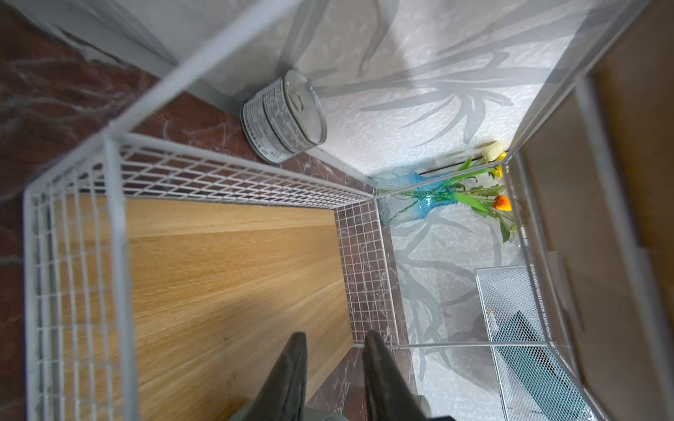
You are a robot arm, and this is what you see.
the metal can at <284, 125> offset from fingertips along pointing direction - 17.9 centimetres.
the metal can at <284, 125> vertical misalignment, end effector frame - Up 5.3 centimetres.
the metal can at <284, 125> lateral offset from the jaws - Left 5.0 centimetres.
